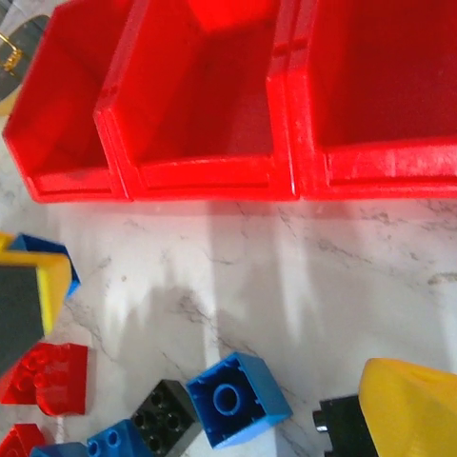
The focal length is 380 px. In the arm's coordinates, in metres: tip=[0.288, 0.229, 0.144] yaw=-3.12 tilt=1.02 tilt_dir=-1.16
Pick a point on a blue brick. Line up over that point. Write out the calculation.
Blue brick: at (120, 440)
Where the gripper would land: (310, 402)
Gap right in the picture ≈ -0.104 m
Gap up in the picture ≈ -0.019 m
Picture right, in the arm's axes = (cos(yaw), sin(yaw)) = (cos(-3.12), sin(-3.12)) = (-1.000, -0.022)
Picture up, in the arm's axes = (-sin(yaw), cos(yaw)) = (0.022, -1.000)
Move = gap right · picture right + gap up · picture up = -0.104 · (-1.000, -0.022) + (-0.019) · (0.022, -1.000) = (0.104, 0.021) m
New position = tip + move = (0.288, 0.229) + (0.104, 0.021) = (0.392, 0.250) m
Length of the move = √(0.104² + 0.021²) = 0.106 m
Lined up already (within 0.02 m)? 0.106 ≥ 0.02, so no
